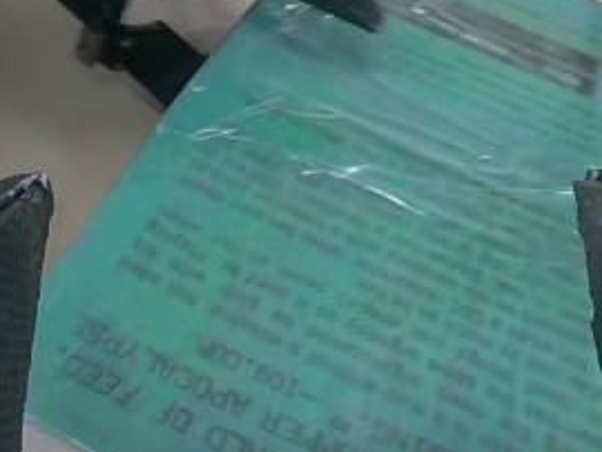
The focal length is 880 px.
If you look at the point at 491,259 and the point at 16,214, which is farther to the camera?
the point at 491,259

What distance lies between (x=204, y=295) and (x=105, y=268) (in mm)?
22

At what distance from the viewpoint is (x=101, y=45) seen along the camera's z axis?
28.0cm

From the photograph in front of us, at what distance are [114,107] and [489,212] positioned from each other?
0.428 feet

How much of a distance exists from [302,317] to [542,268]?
0.222 feet

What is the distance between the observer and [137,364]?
0.18 m

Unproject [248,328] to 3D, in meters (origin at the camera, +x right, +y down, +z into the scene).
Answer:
(-0.012, 0.022, 0.195)

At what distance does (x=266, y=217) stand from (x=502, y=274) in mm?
60

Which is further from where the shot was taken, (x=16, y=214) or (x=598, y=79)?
(x=598, y=79)

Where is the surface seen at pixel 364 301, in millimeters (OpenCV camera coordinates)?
(14, 17, 208)

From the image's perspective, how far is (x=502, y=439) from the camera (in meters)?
0.20

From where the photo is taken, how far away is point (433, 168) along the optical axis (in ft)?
0.80

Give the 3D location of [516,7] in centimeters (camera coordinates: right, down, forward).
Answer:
(7.4, -7.6, 30.2)

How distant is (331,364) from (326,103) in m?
0.08

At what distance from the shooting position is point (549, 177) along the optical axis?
25.2cm

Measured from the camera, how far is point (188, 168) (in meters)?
0.22

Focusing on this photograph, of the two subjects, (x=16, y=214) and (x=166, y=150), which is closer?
(x=16, y=214)

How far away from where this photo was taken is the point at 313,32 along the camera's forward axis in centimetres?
26.6

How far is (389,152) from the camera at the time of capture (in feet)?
0.80

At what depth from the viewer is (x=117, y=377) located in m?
0.18
